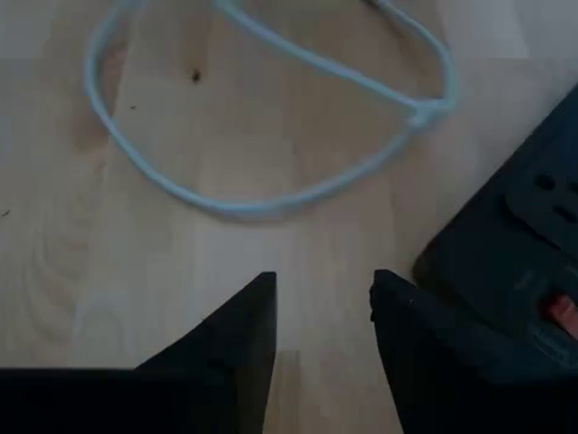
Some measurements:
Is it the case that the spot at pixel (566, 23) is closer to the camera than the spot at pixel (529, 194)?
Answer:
no
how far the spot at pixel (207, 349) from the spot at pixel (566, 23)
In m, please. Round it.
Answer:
about 0.25 meters
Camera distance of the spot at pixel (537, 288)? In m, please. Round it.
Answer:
about 0.12 meters
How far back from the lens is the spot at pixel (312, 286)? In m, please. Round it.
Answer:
about 0.15 meters
